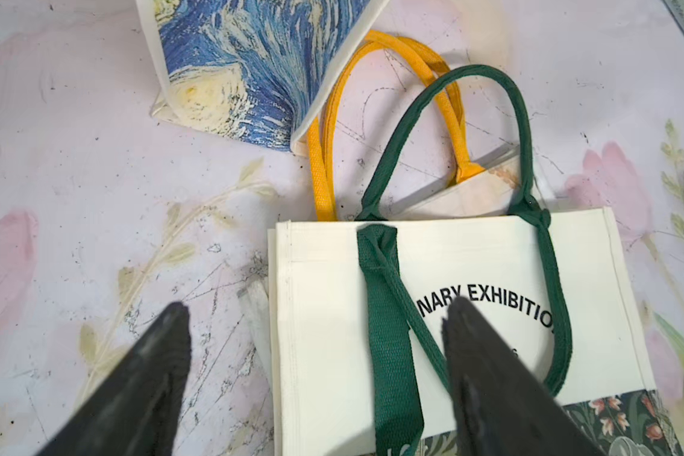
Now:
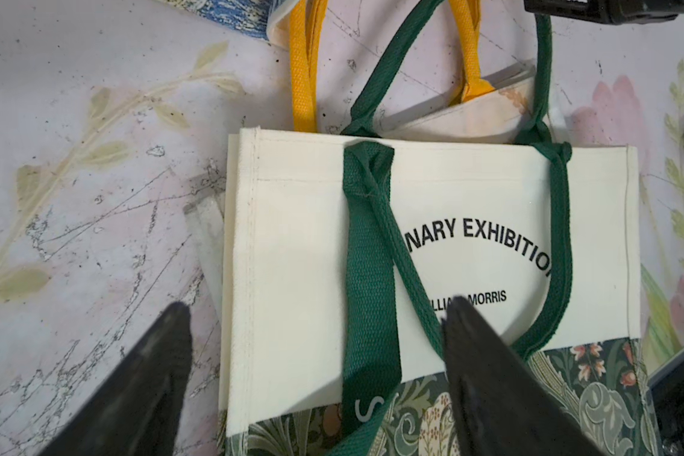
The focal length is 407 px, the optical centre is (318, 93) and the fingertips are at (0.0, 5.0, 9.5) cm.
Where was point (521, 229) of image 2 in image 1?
[521, 291]
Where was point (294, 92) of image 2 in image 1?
[315, 191]
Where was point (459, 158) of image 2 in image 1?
[454, 231]
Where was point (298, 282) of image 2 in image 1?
[329, 346]
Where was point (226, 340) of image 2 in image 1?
[277, 402]
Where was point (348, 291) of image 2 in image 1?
[372, 351]
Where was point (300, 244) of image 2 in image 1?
[329, 313]
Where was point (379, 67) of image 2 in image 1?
[382, 162]
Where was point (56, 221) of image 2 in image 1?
[145, 309]
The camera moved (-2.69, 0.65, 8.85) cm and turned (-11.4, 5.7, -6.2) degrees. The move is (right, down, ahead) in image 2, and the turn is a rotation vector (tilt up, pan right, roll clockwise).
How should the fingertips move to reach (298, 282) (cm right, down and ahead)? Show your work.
In image 1: (329, 346)
Lens distortion: small, but non-square pixels can throw off triangulation
Depth by eye ≈ 24.3 cm
Right of the camera ≈ -1.2 cm
Down from the camera ≈ 10.6 cm
From the fingertips = (right, down, depth) - fingertips = (-1.2, 10.6, 24.3) - (0.0, 5.0, 9.5) = (-1.2, 5.6, 14.8) cm
Would the fingertips close on that exact spot? no
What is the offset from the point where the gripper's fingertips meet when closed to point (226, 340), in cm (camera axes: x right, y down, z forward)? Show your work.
In image 1: (277, 402)
Lens distortion: small, but non-square pixels can throw off triangulation
Depth by eye ≈ 23.0 cm
Right of the camera ≈ -5.2 cm
Down from the camera ≈ 13.1 cm
From the fingertips = (right, down, depth) - fingertips = (-5.2, 13.1, 23.0) - (0.0, 5.0, 9.5) = (-5.2, 8.1, 13.5) cm
Would the fingertips close on that exact spot? no
